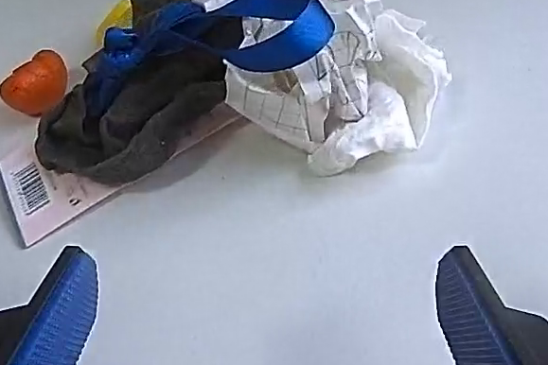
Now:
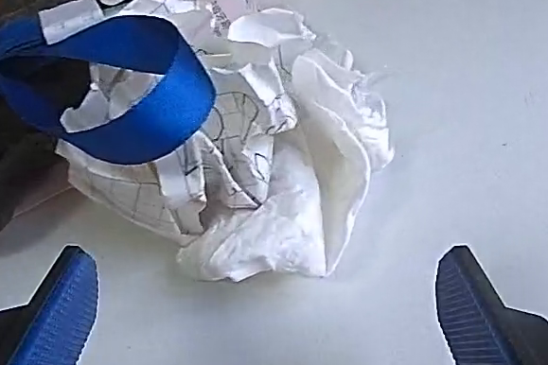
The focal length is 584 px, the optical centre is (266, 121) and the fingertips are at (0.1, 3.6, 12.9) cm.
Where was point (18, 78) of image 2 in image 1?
[190, 36]
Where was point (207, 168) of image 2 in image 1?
[331, 79]
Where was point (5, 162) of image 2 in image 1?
[173, 105]
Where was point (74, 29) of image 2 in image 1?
[226, 1]
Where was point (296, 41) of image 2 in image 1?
[376, 4]
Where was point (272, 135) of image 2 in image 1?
[367, 65]
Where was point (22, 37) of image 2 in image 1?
[184, 11]
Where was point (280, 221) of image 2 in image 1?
[380, 118]
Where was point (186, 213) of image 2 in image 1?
[315, 120]
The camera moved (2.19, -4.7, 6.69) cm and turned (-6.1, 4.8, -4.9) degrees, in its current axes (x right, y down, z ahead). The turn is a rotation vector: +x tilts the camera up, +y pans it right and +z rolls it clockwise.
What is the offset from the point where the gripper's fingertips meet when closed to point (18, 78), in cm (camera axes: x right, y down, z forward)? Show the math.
Same point in image 1: (190, 36)
Lens distortion: too large to triangulate
Depth by eye: about 14.3 cm
Right of the camera: about -6.5 cm
Down from the camera: about -1.1 cm
Offset = (right, down, depth) - fingertips = (-6.5, -1.1, 14.3) - (0.1, 3.6, 12.9) = (-6.6, -4.7, 1.4) cm
Is that point where the fingertips would close? no
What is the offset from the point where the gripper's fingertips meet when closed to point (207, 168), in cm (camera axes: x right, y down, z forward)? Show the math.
Same point in image 1: (331, 79)
Lens distortion: small
Corrected for the turn = (331, 79) rotated by (6.1, -4.8, 4.9) degrees = (288, 20)
Disparity in y = 20 - 168 = -148 px
Pixels from centre = 20 - 121 = -101 px
Depth = (focal length * move down - pixels from centre * move ahead) / disparity = (584 * (-4.7) - (-101) * 6.69) / (-148) = (-2744.8 - (-675.69)) / (-148) = -2069.11 / (-148) = 14.0 cm
Right of the camera = (x - centre x) * depth / focal length = (207 - 266) * 14.0 / 584 = -1.4 cm
Down from the camera = (y - centre y) * depth / focal length = (168 - 121) * 14.0 / 584 = 1.1 cm
Offset = (right, down, depth) - fingertips = (-1.4, 1.1, 14.0) - (0.1, 3.6, 12.9) = (-1.5, -2.5, 1.1) cm
Is that point where the fingertips would close? no
